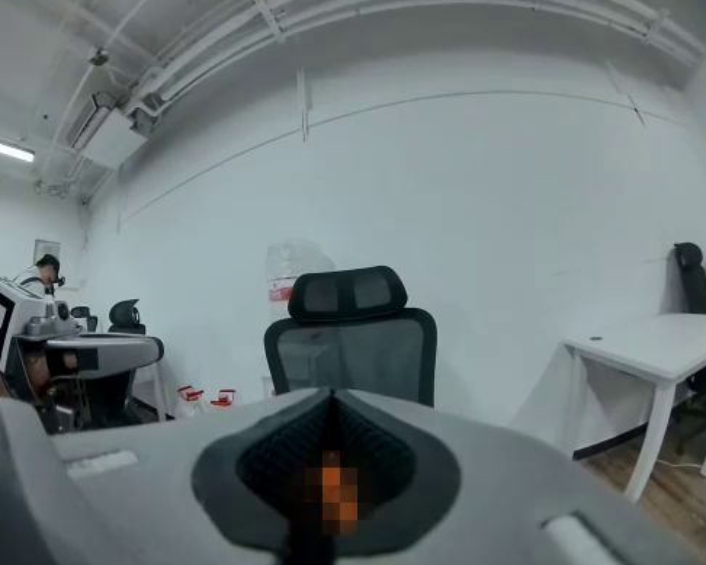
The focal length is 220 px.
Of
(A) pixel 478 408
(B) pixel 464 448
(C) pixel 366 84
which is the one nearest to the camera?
(B) pixel 464 448

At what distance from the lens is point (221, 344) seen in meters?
1.30

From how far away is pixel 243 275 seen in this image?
1284 millimetres

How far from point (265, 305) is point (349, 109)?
134.4cm

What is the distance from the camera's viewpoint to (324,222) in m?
1.18

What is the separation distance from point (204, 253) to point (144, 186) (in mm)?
1510

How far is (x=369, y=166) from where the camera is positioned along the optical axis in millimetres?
1141

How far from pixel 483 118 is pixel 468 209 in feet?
1.97

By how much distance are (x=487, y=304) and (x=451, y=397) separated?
1.588ft

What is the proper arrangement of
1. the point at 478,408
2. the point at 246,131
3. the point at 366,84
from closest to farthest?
the point at 478,408, the point at 366,84, the point at 246,131

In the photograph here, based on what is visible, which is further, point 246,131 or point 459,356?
point 246,131

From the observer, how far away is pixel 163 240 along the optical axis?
1.52 metres

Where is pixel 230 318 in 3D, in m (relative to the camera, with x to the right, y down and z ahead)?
(-0.800, 0.242, 1.294)

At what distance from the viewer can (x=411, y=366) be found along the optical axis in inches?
26.50

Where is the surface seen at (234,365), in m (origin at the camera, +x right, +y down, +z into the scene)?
(-0.769, 0.552, 1.268)

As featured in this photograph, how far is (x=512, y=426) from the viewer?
2.968ft

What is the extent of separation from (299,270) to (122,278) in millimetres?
2451

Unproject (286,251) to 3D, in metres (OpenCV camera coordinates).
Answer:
(-0.305, -0.143, 0.982)

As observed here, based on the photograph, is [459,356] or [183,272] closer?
[459,356]

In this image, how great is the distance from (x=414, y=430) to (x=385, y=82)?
1742 mm

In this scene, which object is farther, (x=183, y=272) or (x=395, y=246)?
(x=183, y=272)

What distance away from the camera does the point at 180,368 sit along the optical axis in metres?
1.40

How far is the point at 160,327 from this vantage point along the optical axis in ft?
4.87
